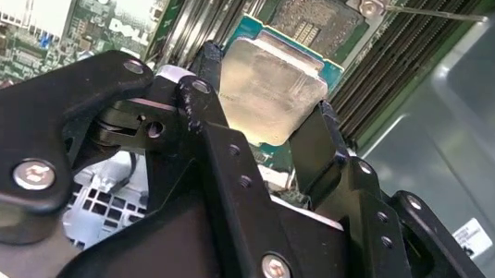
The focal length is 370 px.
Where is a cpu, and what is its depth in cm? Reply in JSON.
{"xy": [268, 86], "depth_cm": 14.3}
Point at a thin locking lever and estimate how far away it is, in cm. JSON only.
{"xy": [435, 13], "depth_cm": 22.5}
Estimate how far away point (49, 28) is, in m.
0.23
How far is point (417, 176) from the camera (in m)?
0.23
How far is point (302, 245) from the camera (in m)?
0.08
